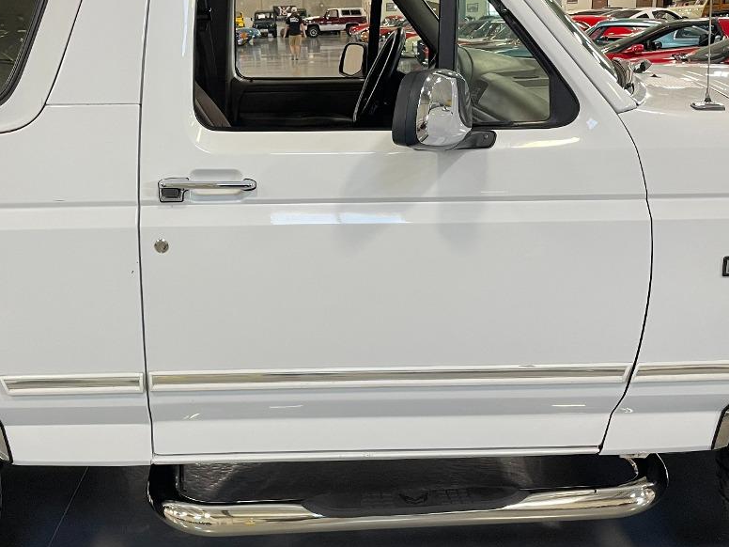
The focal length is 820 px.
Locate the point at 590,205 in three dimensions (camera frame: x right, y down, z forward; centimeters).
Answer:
(57, -17, 211)

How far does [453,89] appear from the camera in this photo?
185 cm

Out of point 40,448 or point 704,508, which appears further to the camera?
point 704,508

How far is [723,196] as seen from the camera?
2.13m

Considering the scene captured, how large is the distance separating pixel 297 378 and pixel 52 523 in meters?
1.37

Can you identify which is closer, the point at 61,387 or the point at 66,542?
the point at 61,387

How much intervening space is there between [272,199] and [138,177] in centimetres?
34

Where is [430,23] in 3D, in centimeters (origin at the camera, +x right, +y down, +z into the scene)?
(23, -87, 283)

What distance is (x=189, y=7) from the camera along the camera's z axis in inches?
79.7

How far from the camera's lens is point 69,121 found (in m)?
1.96

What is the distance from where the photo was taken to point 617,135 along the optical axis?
6.89 feet

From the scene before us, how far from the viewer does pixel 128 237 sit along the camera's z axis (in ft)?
6.53

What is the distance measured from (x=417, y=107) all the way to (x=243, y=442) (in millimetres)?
1034

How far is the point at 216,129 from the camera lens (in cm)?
204

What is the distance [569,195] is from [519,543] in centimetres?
136

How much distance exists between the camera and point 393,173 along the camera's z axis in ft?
6.72

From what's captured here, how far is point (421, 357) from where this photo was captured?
7.15ft

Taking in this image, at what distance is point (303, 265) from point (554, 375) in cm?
74

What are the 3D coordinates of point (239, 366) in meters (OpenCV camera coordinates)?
(-0.33, 0.24, 2.14)

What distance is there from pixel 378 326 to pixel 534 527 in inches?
49.3
